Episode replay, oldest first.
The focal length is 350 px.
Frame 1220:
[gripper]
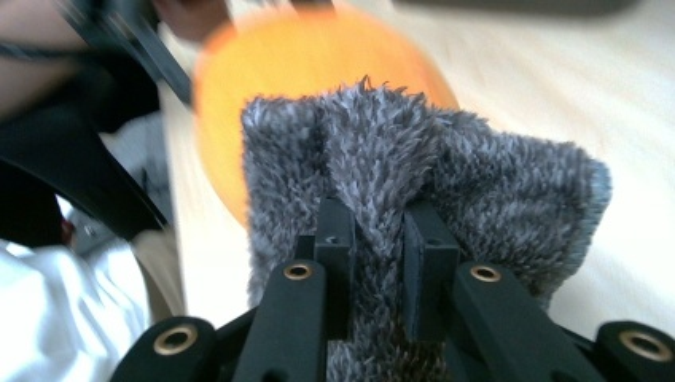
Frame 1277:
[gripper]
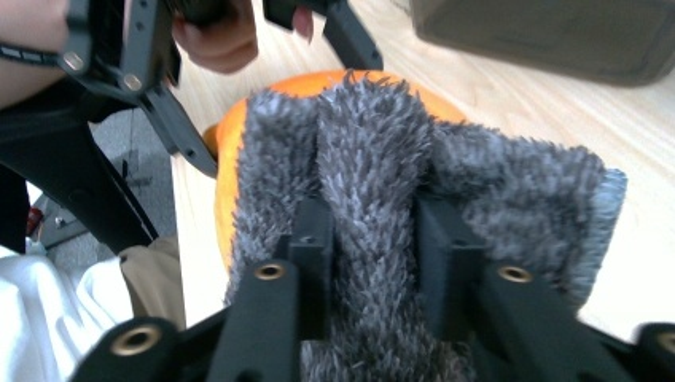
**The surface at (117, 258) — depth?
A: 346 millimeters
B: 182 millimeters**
A: 346 millimeters

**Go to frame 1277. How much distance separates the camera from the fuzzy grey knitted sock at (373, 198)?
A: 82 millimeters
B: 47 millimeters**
A: 82 millimeters

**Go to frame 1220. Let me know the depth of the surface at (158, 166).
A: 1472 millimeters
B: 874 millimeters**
A: 1472 millimeters

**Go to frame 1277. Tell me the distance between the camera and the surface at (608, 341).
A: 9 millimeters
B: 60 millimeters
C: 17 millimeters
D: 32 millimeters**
B: 60 millimeters

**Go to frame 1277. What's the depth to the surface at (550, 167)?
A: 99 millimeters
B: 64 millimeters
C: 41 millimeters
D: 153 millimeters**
A: 99 millimeters

